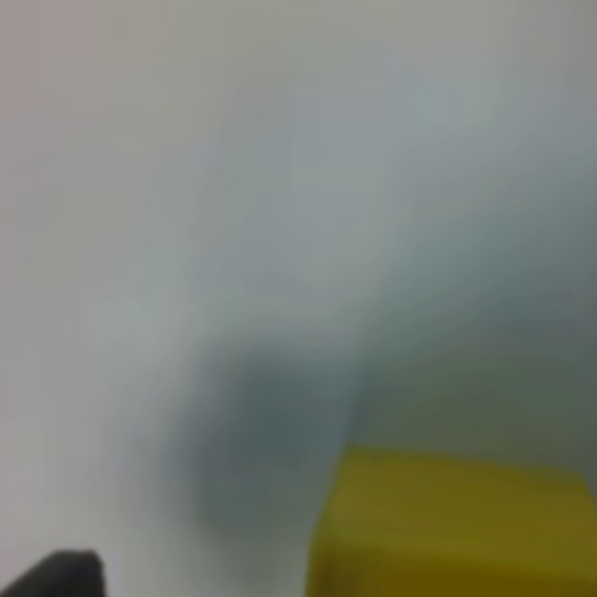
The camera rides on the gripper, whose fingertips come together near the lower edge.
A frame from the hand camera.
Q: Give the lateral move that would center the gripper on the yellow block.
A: 0.007 m to the right
